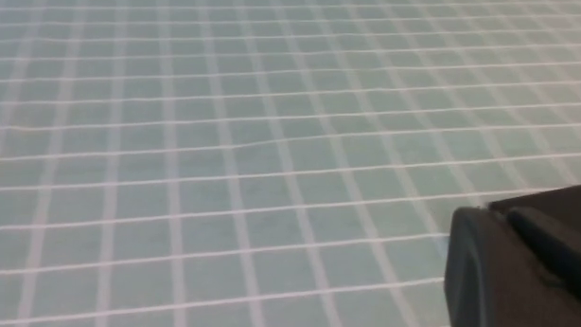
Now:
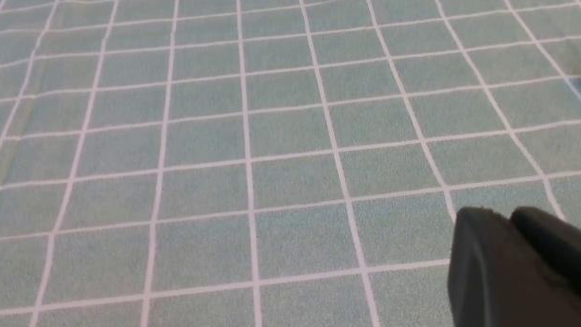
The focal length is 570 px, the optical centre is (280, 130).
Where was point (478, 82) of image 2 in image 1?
[369, 236]
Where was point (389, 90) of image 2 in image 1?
[298, 239]
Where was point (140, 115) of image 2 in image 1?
[82, 256]
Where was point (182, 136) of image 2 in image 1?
[121, 280]
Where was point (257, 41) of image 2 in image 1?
[187, 181]
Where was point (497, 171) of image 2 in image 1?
[377, 319]
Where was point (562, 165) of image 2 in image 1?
[425, 315]
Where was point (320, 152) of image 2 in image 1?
[239, 299]
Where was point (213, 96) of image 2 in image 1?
[148, 238]
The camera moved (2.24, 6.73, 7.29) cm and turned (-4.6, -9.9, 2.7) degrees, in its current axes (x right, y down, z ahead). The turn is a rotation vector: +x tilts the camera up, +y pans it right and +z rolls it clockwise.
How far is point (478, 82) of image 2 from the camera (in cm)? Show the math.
Match in image 1: (369, 236)
Lens distortion: small
Corrected for the turn = (369, 236) rotated by (4.6, 9.9, -2.7) degrees = (476, 186)
Disparity in y = 186 − 82 = 104 px
Pixels from centre = 186 − 130 = 56 px
Depth = (focal length × move down − pixels from centre × move ahead) ÷ disparity = (570 × 6.73 − 56 × 7.29) ÷ 104 = (3836.1 − 408.24) ÷ 104 = 3427.86 ÷ 104 = 33.0 cm
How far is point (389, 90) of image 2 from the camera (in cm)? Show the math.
Match in image 1: (298, 239)
Lens distortion: small
Corrected for the turn = (298, 239) rotated by (4.6, 9.9, -2.7) degrees = (401, 191)
Disparity in y = 191 − 90 = 101 px
Pixels from centre = 191 − 130 = 61 px
Depth = (focal length × move down − pixels from centre × move ahead) ÷ disparity = (570 × 6.73 − 61 × 7.29) ÷ 101 = (3836.1 − 444.69) ÷ 101 = 3391.41 ÷ 101 = 33.6 cm
